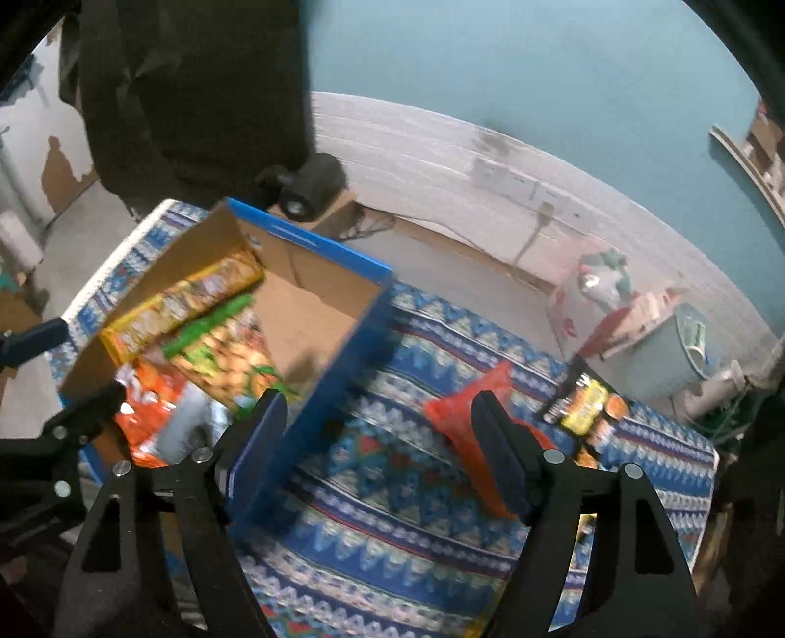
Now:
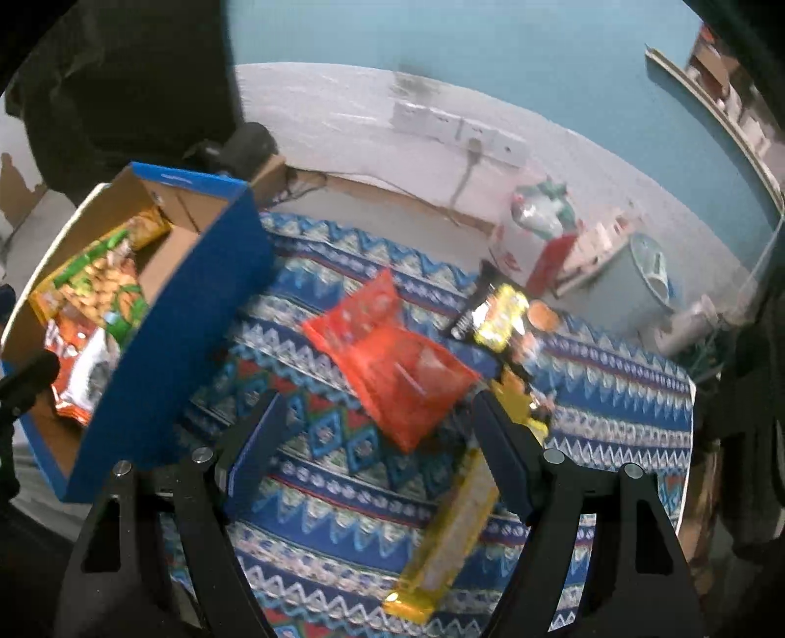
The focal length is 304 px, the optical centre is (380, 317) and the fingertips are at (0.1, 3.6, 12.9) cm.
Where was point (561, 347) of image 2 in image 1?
[621, 428]
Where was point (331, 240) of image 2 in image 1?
[447, 321]
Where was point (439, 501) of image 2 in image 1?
[516, 555]
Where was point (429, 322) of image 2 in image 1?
[525, 406]
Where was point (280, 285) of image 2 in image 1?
[399, 363]
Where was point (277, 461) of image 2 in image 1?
[391, 527]
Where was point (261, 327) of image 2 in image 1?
[383, 405]
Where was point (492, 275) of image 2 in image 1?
[581, 367]
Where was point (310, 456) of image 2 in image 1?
[420, 522]
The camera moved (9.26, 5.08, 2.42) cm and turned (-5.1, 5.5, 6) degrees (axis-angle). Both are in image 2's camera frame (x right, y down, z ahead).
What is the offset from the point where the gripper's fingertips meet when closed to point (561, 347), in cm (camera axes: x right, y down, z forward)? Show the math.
In image 1: (621, 428)
Lens distortion: too large to triangulate
Depth ~ 29.3 cm
Right of the camera ~ 20.1 cm
Down from the camera ~ 3.3 cm
Offset = (right, down, depth) - fingertips = (20.1, 3.3, 29.3) - (0.1, 3.6, 12.9) = (20.0, -0.3, 16.4) cm
Would closing now pinch that exact spot? no
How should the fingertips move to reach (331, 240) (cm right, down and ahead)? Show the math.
In image 1: (447, 321)
Lens distortion: small
Without the rotation = (447, 321) rotated by (5.1, -5.5, -6) degrees = (416, 289)
Shift in x = 416 - 331 = 85 px
Pixels from centre = 416 - 380 = 36 px
Depth = (focal length * move right - pixels from centre * move ahead) / shift = (304 * 9.26 - 36 * 2.42) / 85 = (2815.04 - 87.12) / 85 = 2727.92 / 85 = 32.1 cm
Right of the camera ~ -5.3 cm
Down from the camera ~ -8.5 cm
Offset = (right, down, depth) - fingertips = (-5.3, -8.5, 32.1) - (0.1, 3.6, 12.9) = (-5.4, -12.1, 19.2) cm
Would closing now pinch that exact spot? no
